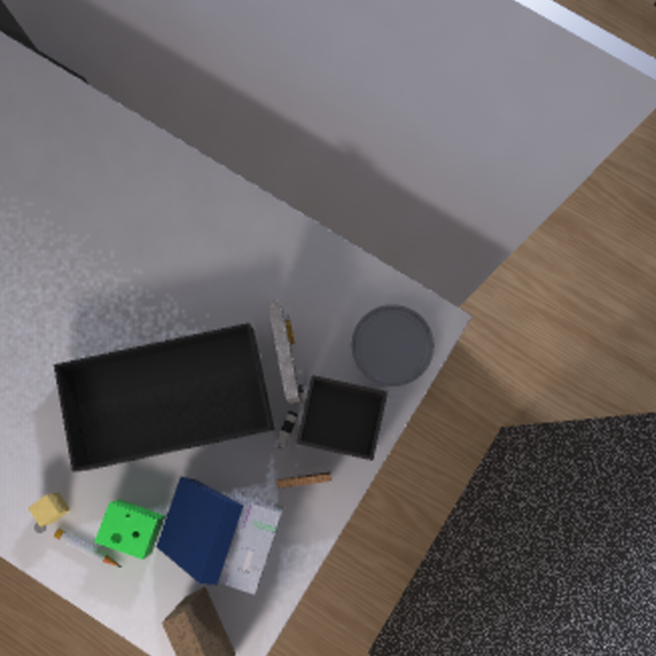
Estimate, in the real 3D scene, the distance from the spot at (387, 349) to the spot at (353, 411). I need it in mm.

124

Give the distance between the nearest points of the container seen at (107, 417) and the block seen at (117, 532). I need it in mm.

59

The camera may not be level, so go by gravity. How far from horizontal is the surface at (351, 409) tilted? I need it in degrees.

0

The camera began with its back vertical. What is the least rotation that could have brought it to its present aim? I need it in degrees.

79

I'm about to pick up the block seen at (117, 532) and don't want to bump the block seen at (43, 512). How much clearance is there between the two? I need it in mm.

72

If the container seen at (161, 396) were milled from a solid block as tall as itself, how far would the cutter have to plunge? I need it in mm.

61

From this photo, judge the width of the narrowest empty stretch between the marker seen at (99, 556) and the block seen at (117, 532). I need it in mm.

21

